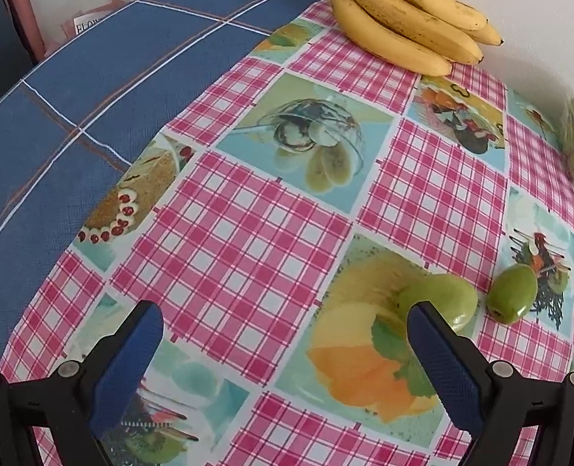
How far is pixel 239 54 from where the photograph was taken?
0.289 m

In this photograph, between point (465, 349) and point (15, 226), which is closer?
point (465, 349)

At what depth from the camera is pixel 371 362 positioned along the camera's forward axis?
0.583ft

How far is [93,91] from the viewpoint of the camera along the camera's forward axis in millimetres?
256

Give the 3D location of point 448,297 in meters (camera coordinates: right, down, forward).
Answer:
(0.094, 0.038, 0.162)

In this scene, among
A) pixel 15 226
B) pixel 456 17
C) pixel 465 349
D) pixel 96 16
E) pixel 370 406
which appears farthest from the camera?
pixel 96 16

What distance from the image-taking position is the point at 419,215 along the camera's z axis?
0.224 metres

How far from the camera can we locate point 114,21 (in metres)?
0.322

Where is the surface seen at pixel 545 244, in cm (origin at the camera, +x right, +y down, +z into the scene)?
(24.8, 1.5, 22.2)

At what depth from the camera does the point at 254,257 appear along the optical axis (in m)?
0.201

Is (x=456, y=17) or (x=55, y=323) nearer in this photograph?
(x=55, y=323)

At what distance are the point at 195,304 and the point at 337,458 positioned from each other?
131 millimetres

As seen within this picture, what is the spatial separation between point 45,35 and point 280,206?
1.278m

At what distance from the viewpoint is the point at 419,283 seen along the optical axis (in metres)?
0.173

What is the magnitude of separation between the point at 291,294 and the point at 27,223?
0.223 meters

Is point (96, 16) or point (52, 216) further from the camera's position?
point (96, 16)

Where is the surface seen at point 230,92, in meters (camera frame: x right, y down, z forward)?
(-0.052, -0.128, 0.261)

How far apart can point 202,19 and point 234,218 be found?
0.973ft

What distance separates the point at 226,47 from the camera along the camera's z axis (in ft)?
0.964

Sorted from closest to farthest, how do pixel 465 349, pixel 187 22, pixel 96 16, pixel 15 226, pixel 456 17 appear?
pixel 465 349 → pixel 15 226 → pixel 456 17 → pixel 187 22 → pixel 96 16

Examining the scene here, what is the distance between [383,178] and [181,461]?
246mm

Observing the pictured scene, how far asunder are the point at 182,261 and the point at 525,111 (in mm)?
447

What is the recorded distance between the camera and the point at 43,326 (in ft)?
0.535
